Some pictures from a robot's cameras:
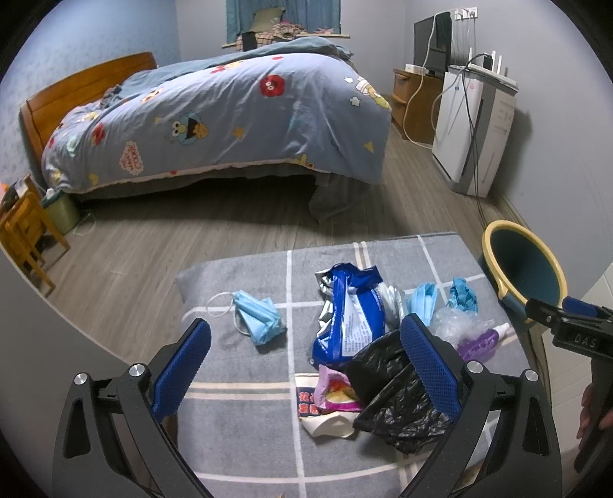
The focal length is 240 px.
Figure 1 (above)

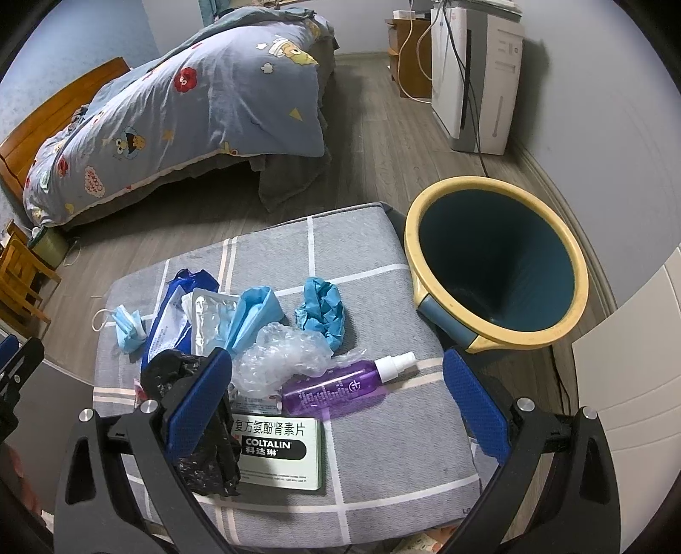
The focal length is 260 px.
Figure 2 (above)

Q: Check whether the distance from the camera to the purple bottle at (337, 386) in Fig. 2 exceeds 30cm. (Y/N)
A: N
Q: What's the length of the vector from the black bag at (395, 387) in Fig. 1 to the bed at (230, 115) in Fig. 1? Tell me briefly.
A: Looks like 77.2cm.
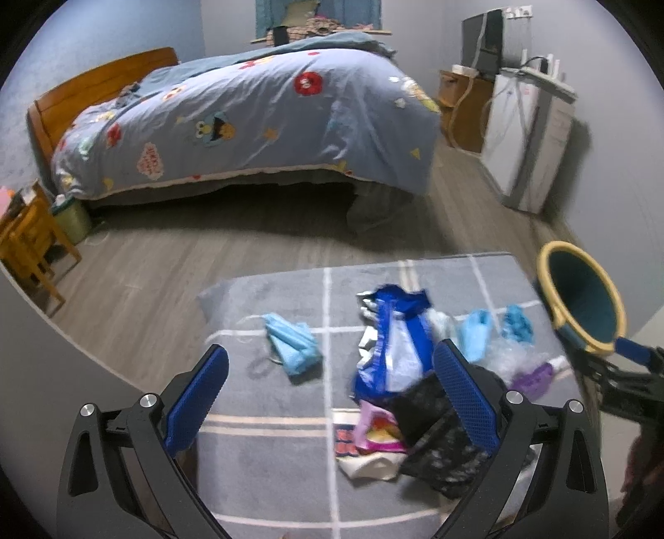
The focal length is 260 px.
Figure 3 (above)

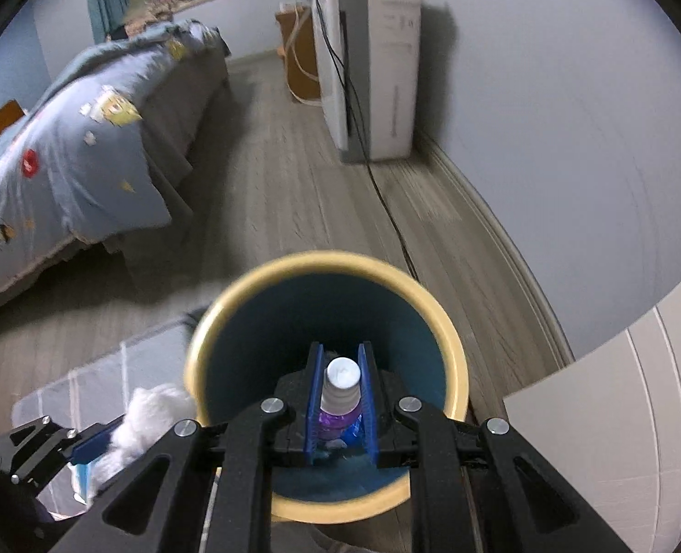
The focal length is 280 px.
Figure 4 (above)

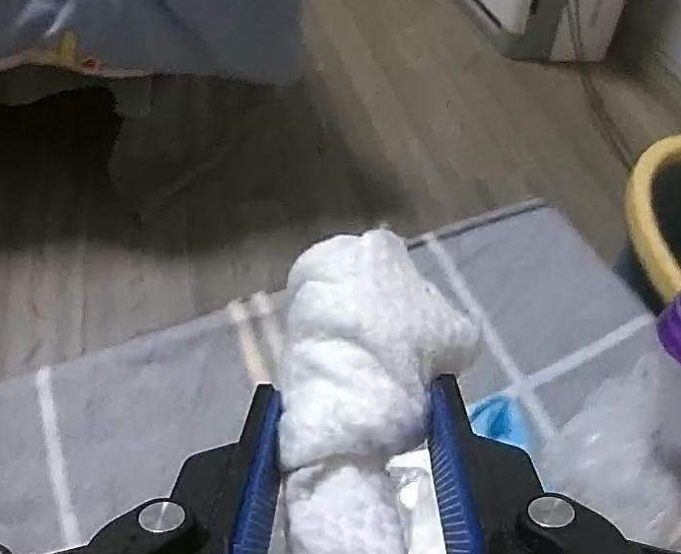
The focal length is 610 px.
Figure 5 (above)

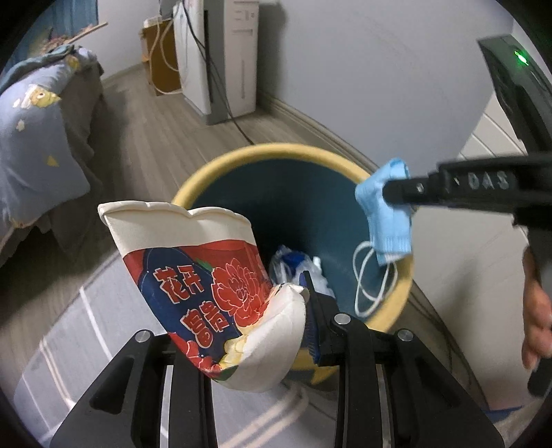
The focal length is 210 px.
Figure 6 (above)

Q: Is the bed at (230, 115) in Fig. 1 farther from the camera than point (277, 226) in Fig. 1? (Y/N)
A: N
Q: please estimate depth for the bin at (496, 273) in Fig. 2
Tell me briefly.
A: About 42.8cm from the camera.
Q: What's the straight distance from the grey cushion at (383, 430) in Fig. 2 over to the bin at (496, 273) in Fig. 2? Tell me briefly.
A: Roughly 36.8cm.
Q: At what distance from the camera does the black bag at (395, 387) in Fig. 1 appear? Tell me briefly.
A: About 19.1cm.
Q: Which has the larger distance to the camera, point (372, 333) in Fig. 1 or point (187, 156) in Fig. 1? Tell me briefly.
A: That would be point (187, 156) in Fig. 1.
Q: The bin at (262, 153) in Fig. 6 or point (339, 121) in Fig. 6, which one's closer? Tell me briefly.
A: Closer: the bin at (262, 153) in Fig. 6
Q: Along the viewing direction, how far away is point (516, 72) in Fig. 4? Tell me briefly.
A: Approximately 34.9cm.
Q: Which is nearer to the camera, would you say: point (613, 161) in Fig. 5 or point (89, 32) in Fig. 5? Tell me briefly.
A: Should be point (89, 32) in Fig. 5.
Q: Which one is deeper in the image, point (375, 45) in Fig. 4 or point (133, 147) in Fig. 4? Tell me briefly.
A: Point (375, 45) in Fig. 4 is farther.
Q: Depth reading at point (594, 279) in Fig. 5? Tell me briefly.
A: Estimated at 37.3cm.
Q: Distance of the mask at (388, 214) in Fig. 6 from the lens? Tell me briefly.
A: About 14.6cm from the camera.
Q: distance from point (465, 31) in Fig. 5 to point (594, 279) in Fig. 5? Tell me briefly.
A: Just about 84.8cm.
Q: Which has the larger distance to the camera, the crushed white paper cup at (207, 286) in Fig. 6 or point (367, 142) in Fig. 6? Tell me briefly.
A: Probably point (367, 142) in Fig. 6.
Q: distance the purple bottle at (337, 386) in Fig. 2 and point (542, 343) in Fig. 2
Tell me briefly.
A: It's about 20.5cm.
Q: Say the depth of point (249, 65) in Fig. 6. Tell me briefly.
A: About 64.5cm.
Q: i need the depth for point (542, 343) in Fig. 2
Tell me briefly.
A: Its depth is about 19.4cm.
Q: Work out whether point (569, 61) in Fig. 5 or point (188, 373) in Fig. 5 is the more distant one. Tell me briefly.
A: Point (569, 61) in Fig. 5, by depth.
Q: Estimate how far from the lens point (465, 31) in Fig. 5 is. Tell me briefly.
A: Looks like 107.7cm.
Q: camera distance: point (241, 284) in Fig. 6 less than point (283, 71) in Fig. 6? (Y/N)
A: Y
